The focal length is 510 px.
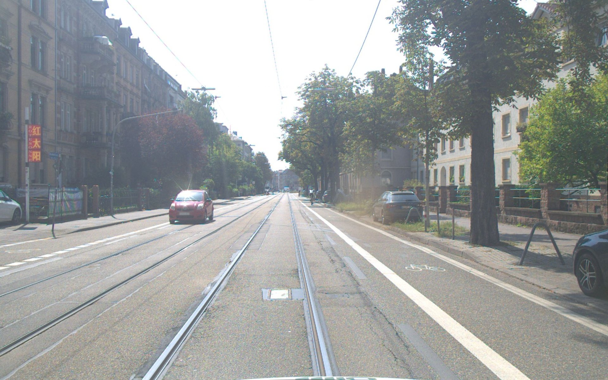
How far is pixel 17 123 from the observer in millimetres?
31808

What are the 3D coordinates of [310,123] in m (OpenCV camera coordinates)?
(0.16, -6.32, 53.17)

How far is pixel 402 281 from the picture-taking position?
851 cm

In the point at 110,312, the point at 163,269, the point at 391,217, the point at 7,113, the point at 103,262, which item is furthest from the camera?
the point at 7,113

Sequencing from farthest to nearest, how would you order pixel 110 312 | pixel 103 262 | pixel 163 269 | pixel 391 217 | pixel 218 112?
pixel 218 112 > pixel 391 217 > pixel 103 262 > pixel 163 269 > pixel 110 312

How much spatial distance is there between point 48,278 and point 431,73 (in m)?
14.8

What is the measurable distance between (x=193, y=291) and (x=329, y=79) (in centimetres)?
4719

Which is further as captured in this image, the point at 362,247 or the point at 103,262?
the point at 362,247

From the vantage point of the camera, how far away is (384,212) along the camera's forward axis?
23.9m

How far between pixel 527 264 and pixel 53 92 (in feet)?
115

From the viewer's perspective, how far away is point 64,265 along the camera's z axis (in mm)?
10343

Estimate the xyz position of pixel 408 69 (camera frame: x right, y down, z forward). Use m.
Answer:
(3.95, -4.42, 20.20)

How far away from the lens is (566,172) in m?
20.3

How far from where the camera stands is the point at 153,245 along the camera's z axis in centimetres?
1432

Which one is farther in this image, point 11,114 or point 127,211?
point 127,211

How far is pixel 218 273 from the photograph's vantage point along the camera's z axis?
9364 mm

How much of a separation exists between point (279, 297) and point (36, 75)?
33036 mm

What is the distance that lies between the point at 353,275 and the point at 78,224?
1794 centimetres

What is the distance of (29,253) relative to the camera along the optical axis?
12531mm

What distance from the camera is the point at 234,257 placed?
11770mm

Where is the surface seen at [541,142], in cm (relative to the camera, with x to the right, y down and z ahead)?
(991, -178, 2184)

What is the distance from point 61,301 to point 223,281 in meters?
2.59

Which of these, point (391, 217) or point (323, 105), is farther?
point (323, 105)
